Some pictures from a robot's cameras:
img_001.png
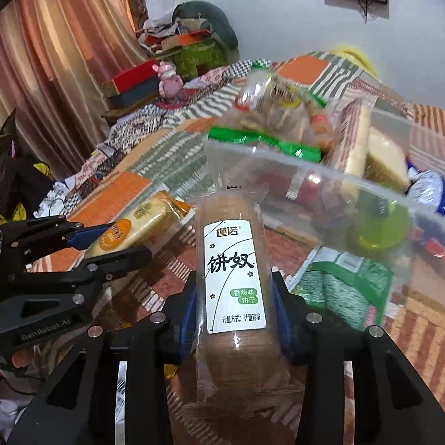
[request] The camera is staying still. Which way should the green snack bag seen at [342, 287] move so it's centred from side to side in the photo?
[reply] left
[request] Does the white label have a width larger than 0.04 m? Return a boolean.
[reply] false
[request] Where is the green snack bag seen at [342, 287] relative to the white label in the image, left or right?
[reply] right
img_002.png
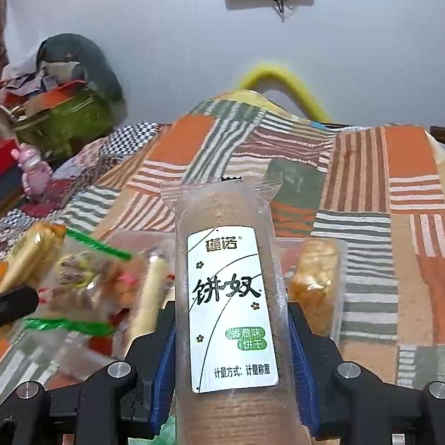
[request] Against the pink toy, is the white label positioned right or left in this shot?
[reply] right
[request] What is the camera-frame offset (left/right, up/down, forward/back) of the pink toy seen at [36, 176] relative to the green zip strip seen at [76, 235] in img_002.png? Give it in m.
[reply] 0.558 m to the left, then 0.222 m up, then 0.690 m forward
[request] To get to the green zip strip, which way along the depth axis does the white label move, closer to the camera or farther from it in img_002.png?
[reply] farther
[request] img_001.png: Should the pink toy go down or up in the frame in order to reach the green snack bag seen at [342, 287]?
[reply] down
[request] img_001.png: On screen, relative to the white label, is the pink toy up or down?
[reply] up
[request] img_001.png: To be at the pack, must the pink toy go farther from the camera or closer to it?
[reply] closer
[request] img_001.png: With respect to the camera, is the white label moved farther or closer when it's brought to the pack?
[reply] farther
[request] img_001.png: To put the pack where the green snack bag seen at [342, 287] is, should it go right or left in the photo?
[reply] right
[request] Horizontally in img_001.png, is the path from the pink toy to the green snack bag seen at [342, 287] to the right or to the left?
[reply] right
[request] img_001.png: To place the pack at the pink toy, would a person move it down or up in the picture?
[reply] up
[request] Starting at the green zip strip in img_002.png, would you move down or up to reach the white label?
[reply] down
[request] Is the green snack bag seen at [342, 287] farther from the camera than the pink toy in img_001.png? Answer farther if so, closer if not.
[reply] closer
